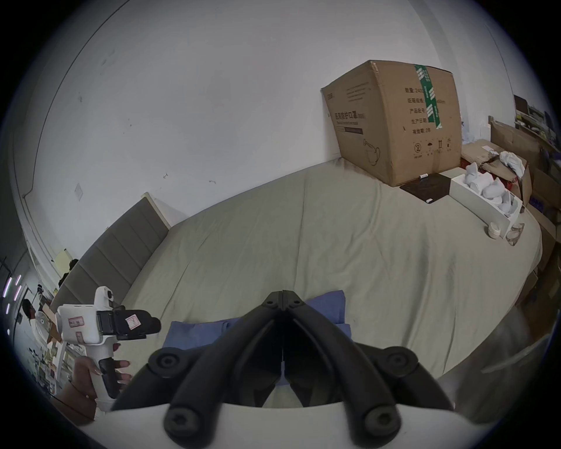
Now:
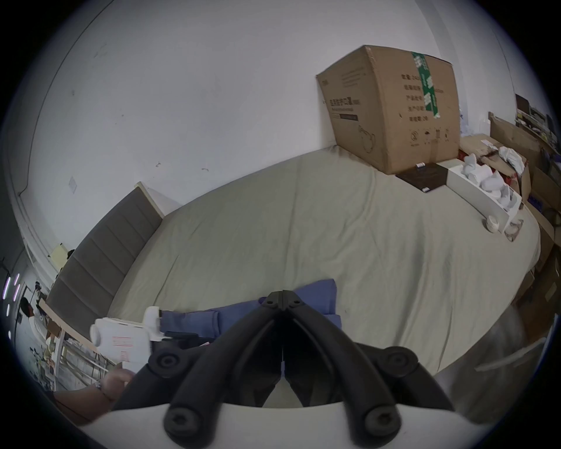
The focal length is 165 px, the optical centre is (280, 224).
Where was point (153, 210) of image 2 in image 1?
[159, 220]
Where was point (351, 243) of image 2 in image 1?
[359, 255]
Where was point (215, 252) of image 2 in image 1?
[224, 264]
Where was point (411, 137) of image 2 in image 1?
[414, 149]
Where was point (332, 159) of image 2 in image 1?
[338, 172]
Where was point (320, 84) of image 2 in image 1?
[325, 97]
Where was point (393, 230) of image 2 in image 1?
[399, 242]
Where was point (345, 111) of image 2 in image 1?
[350, 124]
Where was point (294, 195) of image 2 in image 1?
[301, 208]
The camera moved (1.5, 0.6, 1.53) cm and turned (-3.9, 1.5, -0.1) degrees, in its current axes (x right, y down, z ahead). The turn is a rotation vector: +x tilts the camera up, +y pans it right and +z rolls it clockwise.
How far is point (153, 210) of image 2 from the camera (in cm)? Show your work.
Same point in image 1: (159, 220)
Lens distortion: too large to triangulate
Estimated depth ≈ 111.1 cm
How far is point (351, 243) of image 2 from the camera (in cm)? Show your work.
Same point in image 1: (359, 255)
Lens distortion: too large to triangulate
Estimated depth ≈ 37.5 cm
